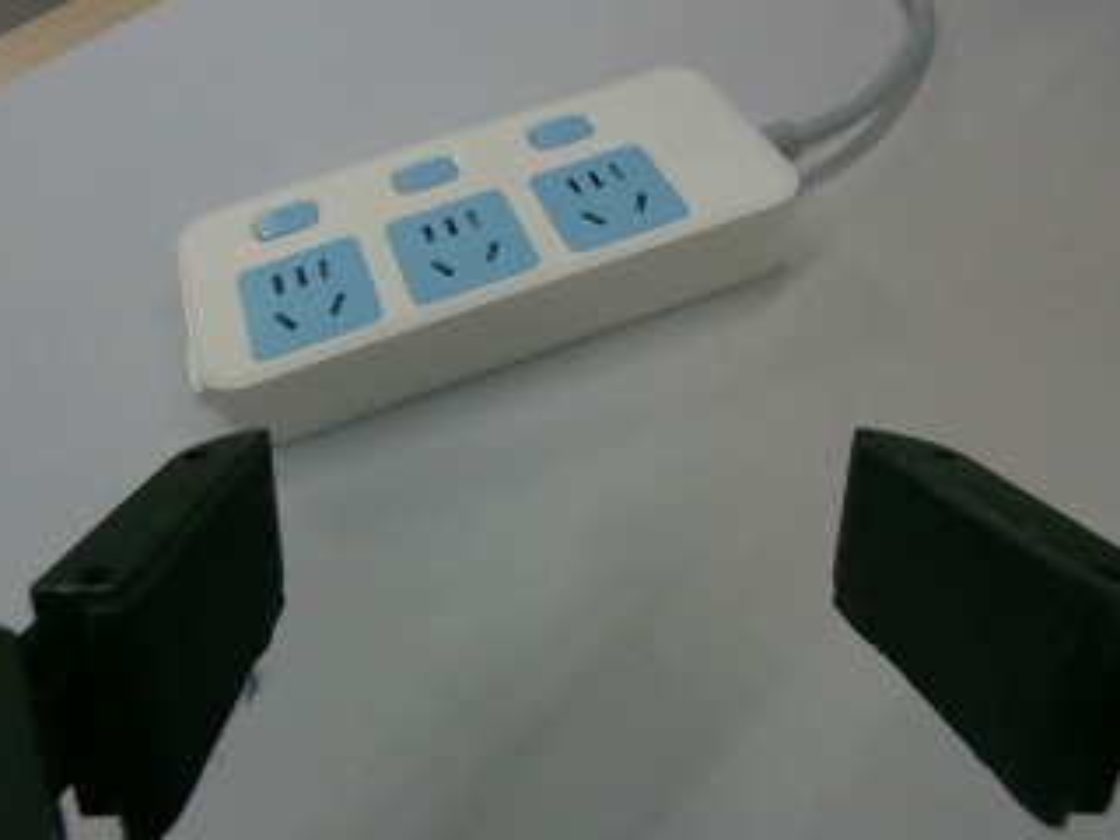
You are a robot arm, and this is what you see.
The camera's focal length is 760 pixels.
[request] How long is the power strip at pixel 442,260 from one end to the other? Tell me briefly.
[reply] Probably 17 cm.
